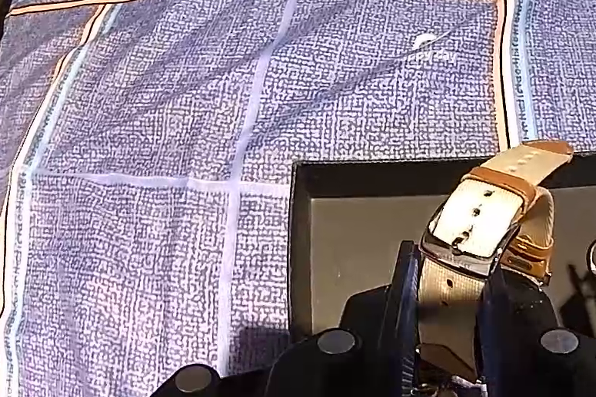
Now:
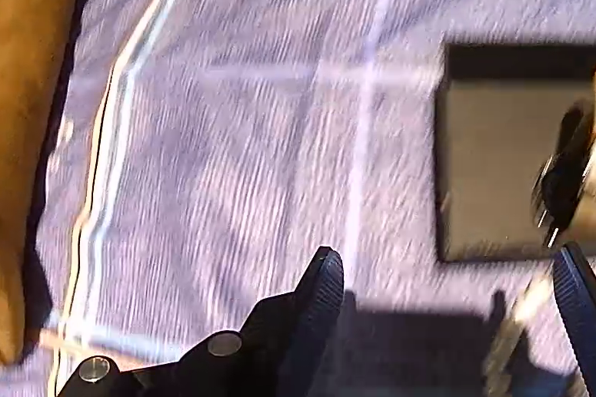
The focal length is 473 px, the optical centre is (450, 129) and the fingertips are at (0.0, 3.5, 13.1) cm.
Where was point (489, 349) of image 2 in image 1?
out of view
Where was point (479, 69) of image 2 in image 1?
[334, 187]
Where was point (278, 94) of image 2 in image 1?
[155, 203]
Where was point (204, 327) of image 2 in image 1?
out of view
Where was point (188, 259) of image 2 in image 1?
[86, 360]
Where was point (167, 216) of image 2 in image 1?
[66, 318]
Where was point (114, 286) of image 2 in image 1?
[29, 379]
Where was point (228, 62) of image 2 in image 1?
[112, 166]
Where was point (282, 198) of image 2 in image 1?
[161, 309]
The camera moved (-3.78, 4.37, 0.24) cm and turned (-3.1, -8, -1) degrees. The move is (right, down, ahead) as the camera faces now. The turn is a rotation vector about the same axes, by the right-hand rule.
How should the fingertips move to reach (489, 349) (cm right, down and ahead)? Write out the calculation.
In image 1: out of view, so can't triangulate
Estimated depth ≈ 18.3 cm
Right of the camera ≈ 1.6 cm
Down from the camera ≈ 9.2 cm
From the fingertips = (right, down, depth) - fingertips = (1.6, 9.2, 18.3) - (0.0, 3.5, 13.1) = (1.6, 5.7, 5.2) cm
Would the fingertips close on that exact spot? no
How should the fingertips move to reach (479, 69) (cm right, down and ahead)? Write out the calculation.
In image 1: (334, 187)
Lens distortion: small
Corrected for the turn = (334, 187) rotated by (3.1, 8, 1) degrees = (402, 159)
Disparity in y = 159 - 69 = 90 px
Pixels from centre = 159 - 129 = 30 px
Depth = (focal length · move down - pixels from centre · move ahead) / disparity = (473 · 4.37 - 30 · 0.24) / 90 = (2067.01 - 7.2) / 90 = 2059.81 / 90 = 22.9 cm
Right of the camera = (x - centre x) · depth / focal length = (479 - 450) · 22.9 / 473 = 1.4 cm
Down from the camera = (y - centre y) · depth / focal length = (69 - 129) · 22.9 / 473 = -2.9 cm
From the fingertips = (right, down, depth) - fingertips = (1.4, -2.9, 22.9) - (0.0, 3.5, 13.1) = (1.4, -6.4, 9.8) cm
Would the fingertips close on that exact spot? no
